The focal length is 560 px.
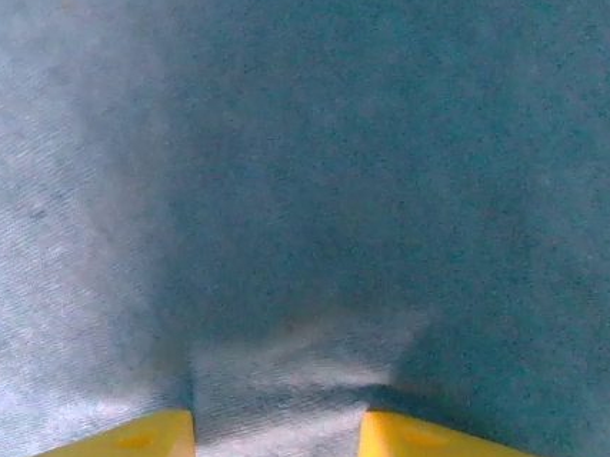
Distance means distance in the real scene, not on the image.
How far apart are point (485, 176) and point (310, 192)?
2.4 cm

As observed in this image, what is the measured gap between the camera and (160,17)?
0.250 feet

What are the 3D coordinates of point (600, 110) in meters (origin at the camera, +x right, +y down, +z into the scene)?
(0.038, -0.015, 0.073)

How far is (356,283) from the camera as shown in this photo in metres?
0.086

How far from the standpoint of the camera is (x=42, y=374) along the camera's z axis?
0.340ft

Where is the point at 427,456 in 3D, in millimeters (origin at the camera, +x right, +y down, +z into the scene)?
(16, 30, 74)

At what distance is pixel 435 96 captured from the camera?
7.7cm

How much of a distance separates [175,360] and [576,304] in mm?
64

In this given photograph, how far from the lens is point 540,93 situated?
0.074 metres

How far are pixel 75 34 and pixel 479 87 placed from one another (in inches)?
2.26

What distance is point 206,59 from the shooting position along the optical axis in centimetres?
7.8

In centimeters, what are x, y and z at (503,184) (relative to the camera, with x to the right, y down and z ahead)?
(2.7, -0.6, 7.9)

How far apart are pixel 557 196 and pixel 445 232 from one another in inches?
0.61

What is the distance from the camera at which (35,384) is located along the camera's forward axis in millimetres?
105

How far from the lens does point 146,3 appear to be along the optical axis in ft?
0.249

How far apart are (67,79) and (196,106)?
0.068 feet

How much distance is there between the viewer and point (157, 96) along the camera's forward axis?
8.0 centimetres

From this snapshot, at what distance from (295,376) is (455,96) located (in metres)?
0.050
